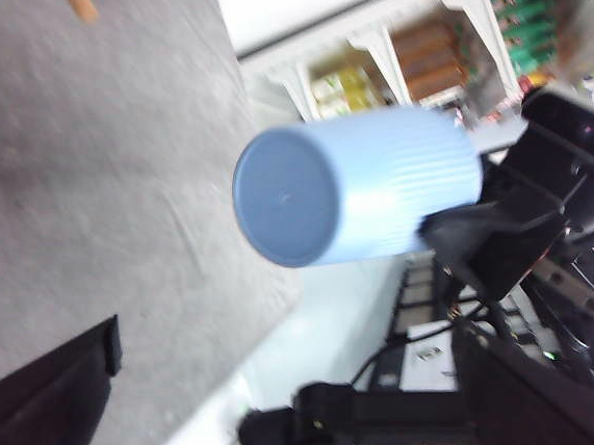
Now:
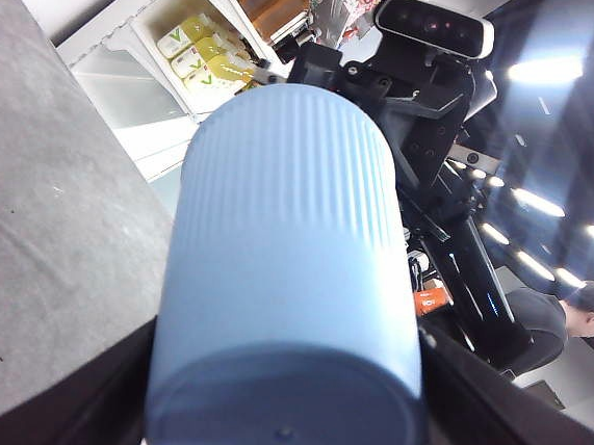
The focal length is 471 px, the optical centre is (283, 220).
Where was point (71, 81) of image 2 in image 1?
[245, 101]
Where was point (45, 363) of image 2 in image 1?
[172, 332]
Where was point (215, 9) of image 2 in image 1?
[375, 67]
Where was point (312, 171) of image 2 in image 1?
moved
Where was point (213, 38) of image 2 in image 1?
[364, 92]
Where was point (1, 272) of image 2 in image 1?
[161, 243]
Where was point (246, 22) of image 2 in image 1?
[401, 83]
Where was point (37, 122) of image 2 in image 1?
[213, 127]
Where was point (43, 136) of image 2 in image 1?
[214, 140]
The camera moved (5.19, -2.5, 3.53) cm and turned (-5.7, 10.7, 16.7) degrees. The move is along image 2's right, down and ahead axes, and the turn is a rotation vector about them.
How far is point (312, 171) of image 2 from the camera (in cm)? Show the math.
In image 1: it moved, so can't triangulate
Depth ~ 10.8 cm
